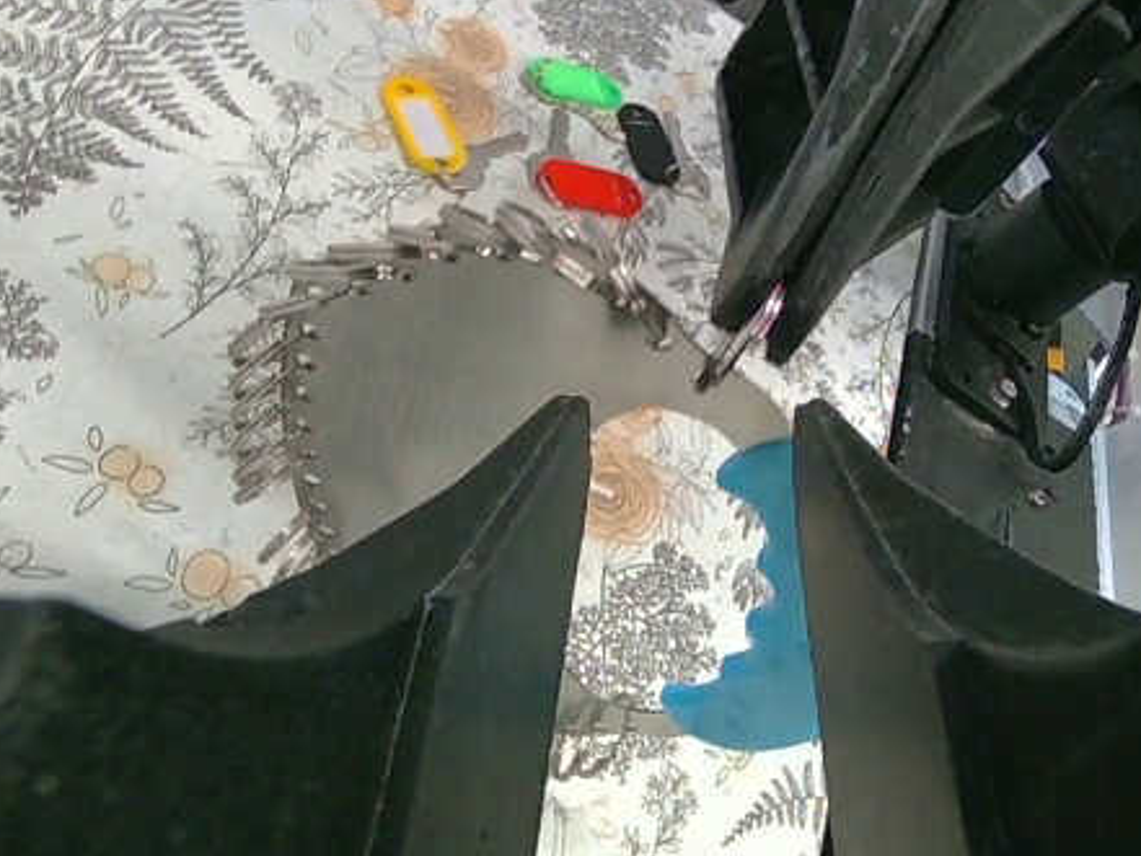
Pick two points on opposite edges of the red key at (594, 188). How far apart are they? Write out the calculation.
Physical span ≈ 4.6 cm
Edges: (535, 178), (640, 196)
Span in pixels = √((640 - 535)² + (196 - 178)²) = 107 px
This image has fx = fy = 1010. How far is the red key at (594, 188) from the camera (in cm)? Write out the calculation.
Distance = focal length × physical span / span in pixels = 1010 × 4.6 / 107 = 43.4 cm
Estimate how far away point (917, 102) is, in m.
0.143
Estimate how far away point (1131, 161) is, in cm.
45.2
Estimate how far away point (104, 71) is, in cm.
31.7
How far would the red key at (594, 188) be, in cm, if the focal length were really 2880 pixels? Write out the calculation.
Distance = focal length × physical span / span in pixels = 2880 × 4.6 / 107 = 123.8 cm
